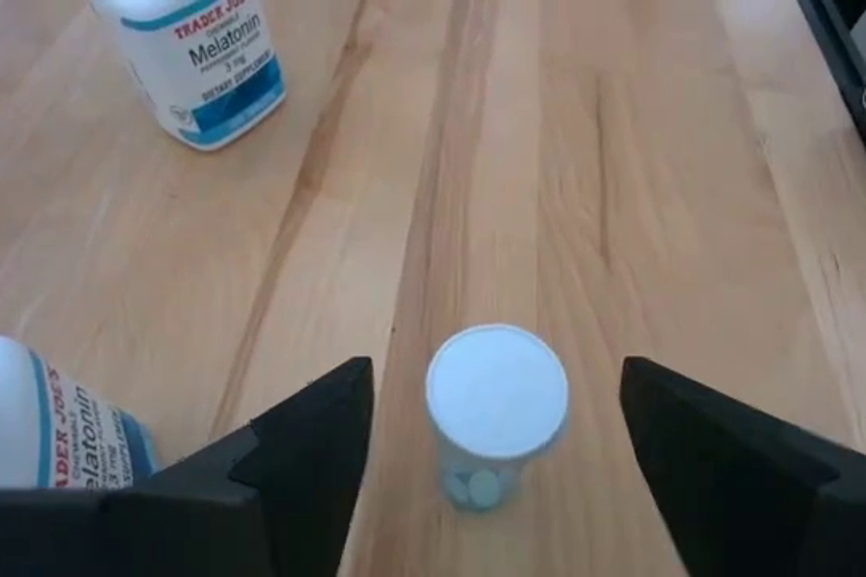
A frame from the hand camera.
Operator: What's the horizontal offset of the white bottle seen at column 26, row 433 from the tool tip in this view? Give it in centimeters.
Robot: Left: 8.4 centimeters.
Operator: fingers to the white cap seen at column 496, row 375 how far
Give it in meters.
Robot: About 0.016 meters.
